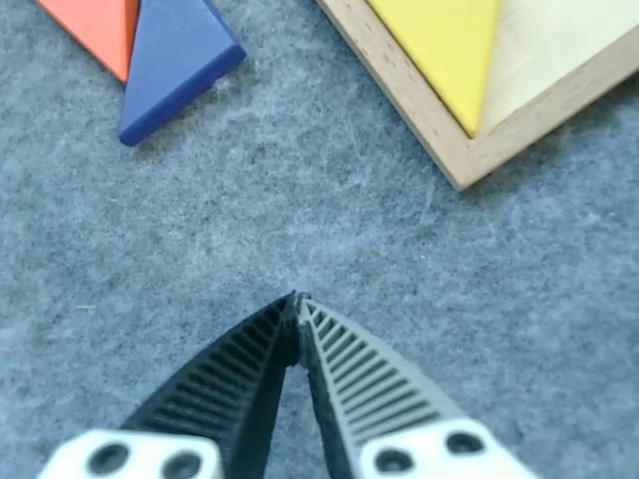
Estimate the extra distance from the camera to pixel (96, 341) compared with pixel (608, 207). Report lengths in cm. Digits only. 2.3
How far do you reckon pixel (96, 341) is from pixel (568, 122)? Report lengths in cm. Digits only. 15.4
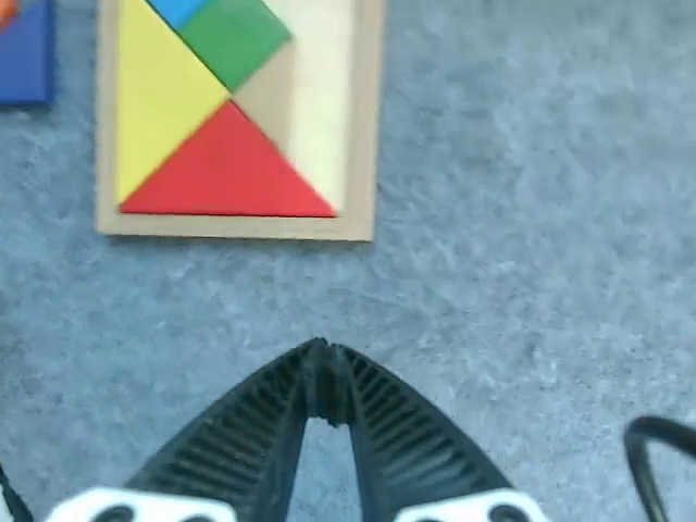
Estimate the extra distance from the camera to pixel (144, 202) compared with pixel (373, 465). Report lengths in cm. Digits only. 12.4
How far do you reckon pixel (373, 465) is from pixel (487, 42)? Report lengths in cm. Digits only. 18.3
